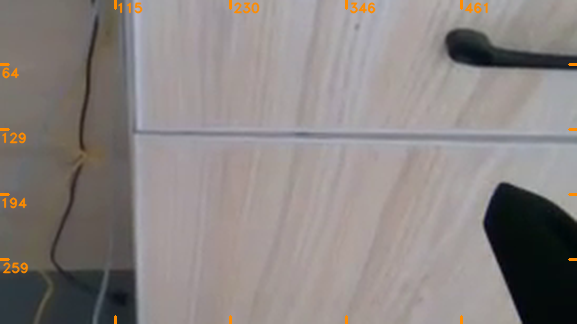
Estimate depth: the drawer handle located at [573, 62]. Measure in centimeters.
~40 cm

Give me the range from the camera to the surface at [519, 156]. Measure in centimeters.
~48 cm

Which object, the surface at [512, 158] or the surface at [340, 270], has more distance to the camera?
the surface at [340, 270]

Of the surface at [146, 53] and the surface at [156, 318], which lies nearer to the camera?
the surface at [146, 53]

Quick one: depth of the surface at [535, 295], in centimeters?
~12 cm

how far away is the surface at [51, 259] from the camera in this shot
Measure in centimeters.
~121 cm

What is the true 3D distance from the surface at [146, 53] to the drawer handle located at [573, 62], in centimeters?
~23 cm

